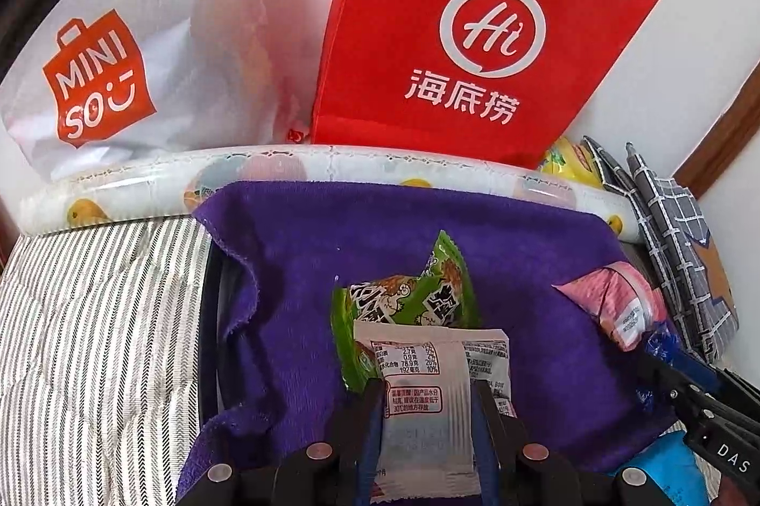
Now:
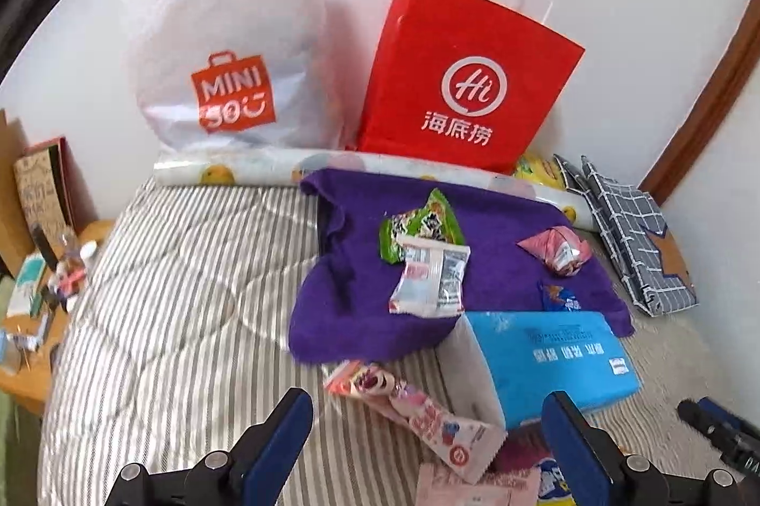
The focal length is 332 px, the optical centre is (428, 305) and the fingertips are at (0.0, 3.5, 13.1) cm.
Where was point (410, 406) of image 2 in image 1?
out of view
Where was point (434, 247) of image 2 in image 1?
[440, 339]
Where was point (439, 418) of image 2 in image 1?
out of view
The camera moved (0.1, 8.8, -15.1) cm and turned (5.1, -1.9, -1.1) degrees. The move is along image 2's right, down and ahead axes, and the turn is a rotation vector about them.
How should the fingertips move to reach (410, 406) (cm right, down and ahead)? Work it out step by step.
Same point in image 1: out of view, so can't triangulate
Depth by eye: about 20.3 cm
Right of the camera: about -1.1 cm
Down from the camera: about 6.4 cm
From the fingertips = (right, down, depth) - fingertips = (-1.1, 6.4, 20.3) - (0.0, 3.5, 13.1) = (-1.1, 2.9, 7.2) cm
Between the fingers? no
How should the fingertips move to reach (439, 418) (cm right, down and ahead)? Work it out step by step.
Same point in image 1: out of view, so can't triangulate
Depth by eye: about 19.6 cm
Right of the camera: about 0.7 cm
Down from the camera: about 7.0 cm
From the fingertips = (right, down, depth) - fingertips = (0.7, 7.0, 19.6) - (0.0, 3.5, 13.1) = (0.7, 3.5, 6.5) cm
Between the fingers? no
